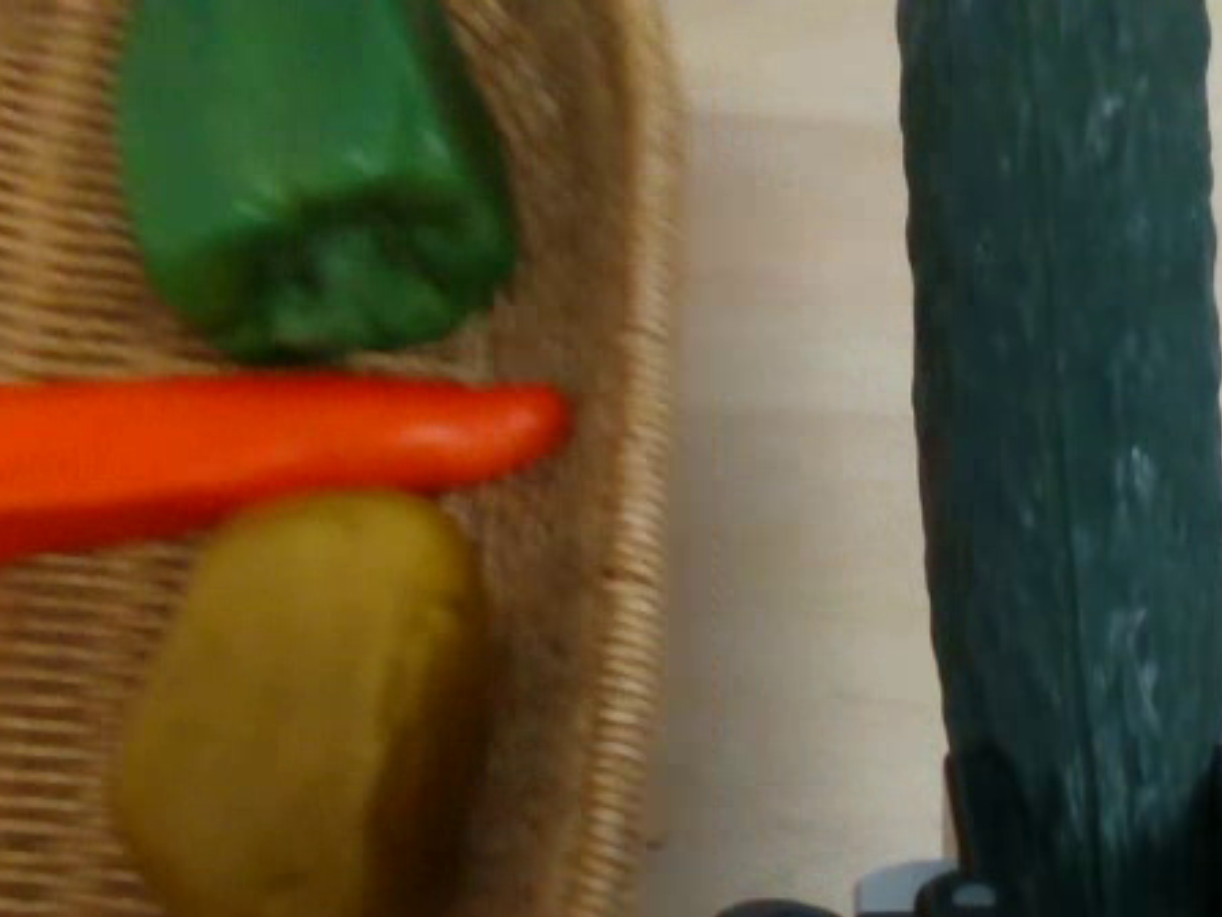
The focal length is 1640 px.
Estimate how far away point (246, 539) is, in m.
0.297
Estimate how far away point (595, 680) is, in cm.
28.2
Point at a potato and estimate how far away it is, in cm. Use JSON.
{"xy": [298, 724], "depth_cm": 28.3}
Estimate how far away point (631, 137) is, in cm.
30.7
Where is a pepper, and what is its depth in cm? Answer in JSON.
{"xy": [298, 162], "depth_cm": 30.0}
